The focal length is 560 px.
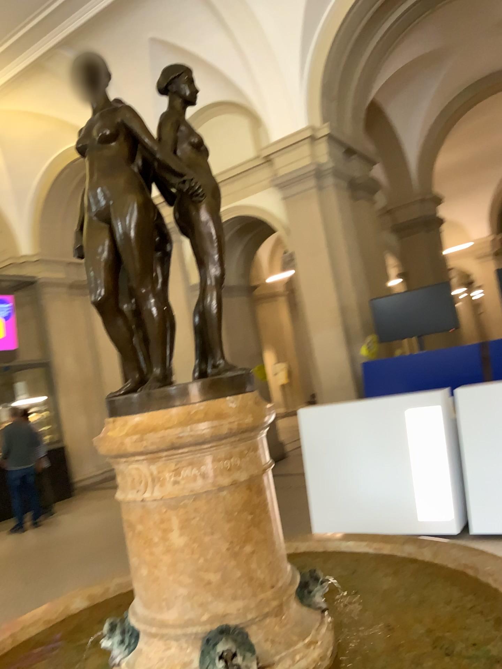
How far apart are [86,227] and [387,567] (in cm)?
161

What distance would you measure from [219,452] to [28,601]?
1.27 meters

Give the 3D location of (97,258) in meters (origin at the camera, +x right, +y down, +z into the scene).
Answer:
(-0.43, -0.20, 1.54)

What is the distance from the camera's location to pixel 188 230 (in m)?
1.64

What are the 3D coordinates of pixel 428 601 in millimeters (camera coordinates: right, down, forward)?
(582, 885, 1840)

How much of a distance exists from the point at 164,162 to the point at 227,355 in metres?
0.61

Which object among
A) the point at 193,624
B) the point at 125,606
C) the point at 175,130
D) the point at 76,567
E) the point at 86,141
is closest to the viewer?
the point at 193,624

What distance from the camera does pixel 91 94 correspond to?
160cm

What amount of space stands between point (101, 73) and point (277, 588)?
1.53 meters

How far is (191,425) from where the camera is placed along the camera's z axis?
1.44 meters

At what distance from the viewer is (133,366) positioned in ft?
5.33

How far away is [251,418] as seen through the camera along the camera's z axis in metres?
1.52

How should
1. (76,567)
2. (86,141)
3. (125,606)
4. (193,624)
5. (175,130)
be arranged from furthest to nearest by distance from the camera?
(76,567)
(125,606)
(175,130)
(86,141)
(193,624)

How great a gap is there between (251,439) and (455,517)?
139 inches

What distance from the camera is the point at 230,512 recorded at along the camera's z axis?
1.46 m

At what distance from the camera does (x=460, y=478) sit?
4371mm

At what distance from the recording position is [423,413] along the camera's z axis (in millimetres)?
4492

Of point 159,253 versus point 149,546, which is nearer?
point 149,546

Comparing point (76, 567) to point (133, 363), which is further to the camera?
point (76, 567)

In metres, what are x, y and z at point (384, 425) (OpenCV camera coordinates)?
(1.11, 0.78, 4.69)

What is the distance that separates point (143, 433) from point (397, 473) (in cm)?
368

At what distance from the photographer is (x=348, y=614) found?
1.71 meters

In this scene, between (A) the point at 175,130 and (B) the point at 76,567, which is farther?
(B) the point at 76,567
